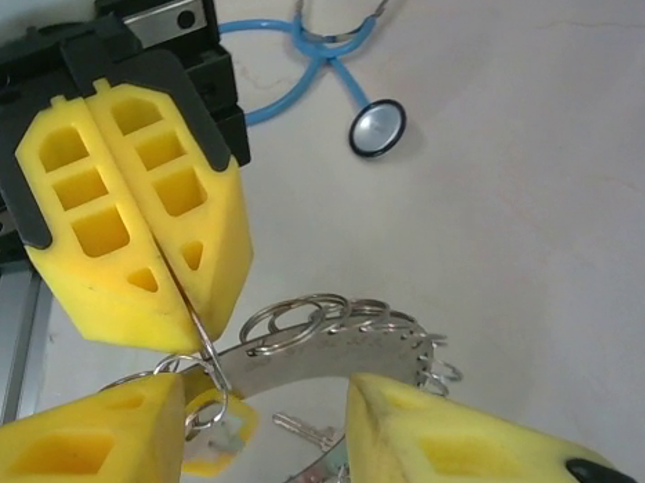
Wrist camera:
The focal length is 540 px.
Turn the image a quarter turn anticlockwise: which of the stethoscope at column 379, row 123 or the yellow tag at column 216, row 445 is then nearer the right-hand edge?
The yellow tag
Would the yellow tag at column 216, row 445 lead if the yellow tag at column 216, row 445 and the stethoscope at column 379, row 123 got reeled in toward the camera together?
Yes
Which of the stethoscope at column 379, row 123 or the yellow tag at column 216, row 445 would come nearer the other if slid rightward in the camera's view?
The yellow tag
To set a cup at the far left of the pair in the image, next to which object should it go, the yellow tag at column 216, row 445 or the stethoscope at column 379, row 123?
The yellow tag
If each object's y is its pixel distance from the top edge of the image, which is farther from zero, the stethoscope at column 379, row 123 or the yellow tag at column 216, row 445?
The yellow tag
